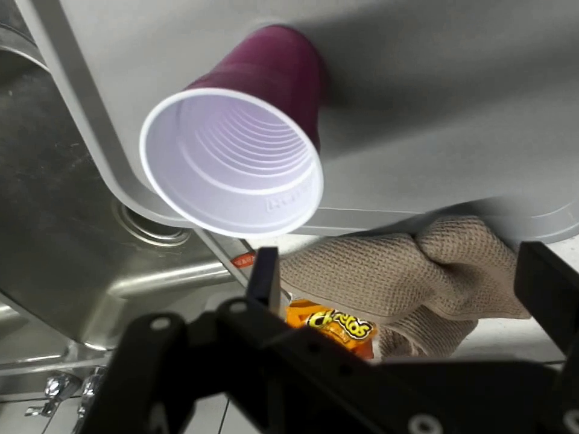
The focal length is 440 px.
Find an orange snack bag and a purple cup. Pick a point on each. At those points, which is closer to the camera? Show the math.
Orange snack bag: pixel (352, 332), depth ≈ 45.7 cm
Purple cup: pixel (229, 136), depth ≈ 26.9 cm
Compare the depths: 26.9 < 45.7
Answer: purple cup
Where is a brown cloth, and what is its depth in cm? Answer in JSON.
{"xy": [424, 284], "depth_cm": 35.9}
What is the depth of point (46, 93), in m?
0.509
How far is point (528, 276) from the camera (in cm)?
15.2
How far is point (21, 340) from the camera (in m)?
0.809
